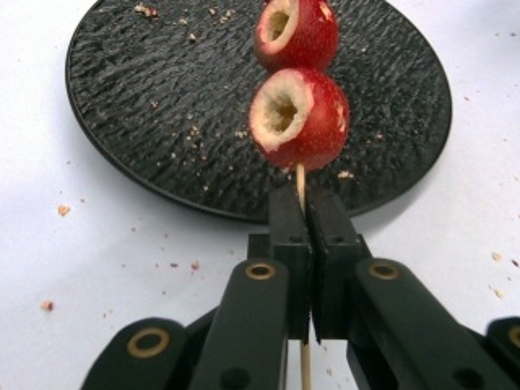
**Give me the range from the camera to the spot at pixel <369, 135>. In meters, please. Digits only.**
0.186

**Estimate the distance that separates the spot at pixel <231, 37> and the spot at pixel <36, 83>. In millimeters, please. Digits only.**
114

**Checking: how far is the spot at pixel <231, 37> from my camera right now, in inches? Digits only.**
8.6

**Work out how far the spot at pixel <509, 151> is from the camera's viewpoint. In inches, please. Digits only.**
8.3

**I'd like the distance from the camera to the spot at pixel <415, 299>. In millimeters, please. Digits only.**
62

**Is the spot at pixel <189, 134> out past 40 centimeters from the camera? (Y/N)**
N

